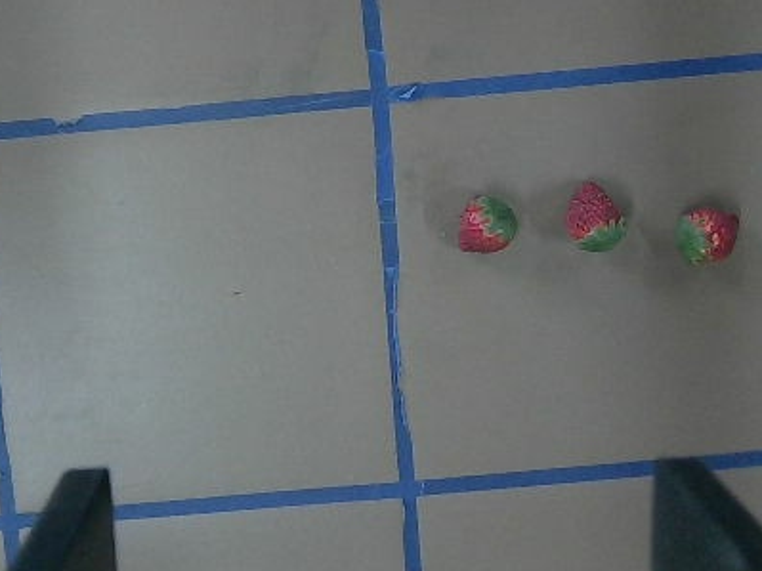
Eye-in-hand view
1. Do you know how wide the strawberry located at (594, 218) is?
roughly 0.034 metres
